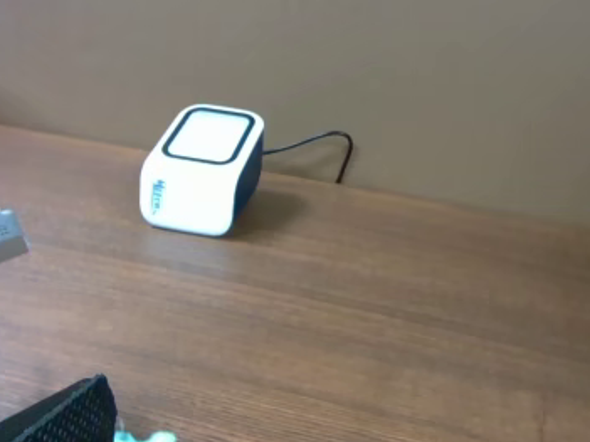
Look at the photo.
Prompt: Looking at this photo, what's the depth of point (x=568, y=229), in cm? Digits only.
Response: 56.8

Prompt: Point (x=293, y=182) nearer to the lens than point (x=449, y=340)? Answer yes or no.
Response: No.

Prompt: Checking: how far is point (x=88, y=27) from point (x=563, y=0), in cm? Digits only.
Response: 52.2

